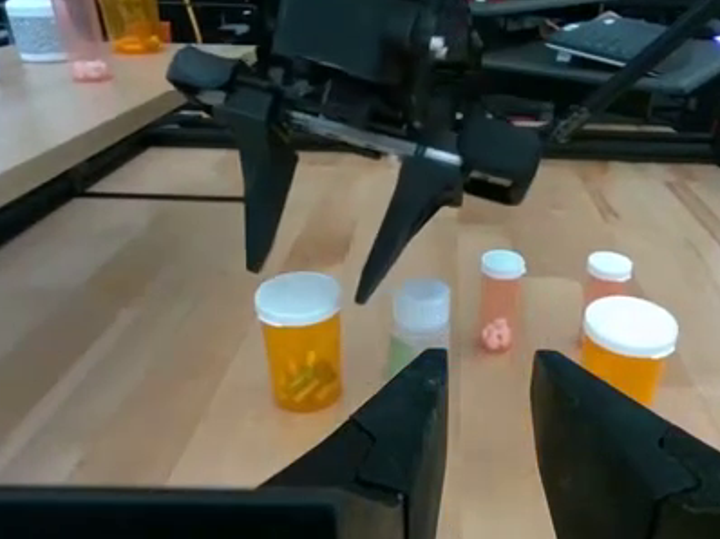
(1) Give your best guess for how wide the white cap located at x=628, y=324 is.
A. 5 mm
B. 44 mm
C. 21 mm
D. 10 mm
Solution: B
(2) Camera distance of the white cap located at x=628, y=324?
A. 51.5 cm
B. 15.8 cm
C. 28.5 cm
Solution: C
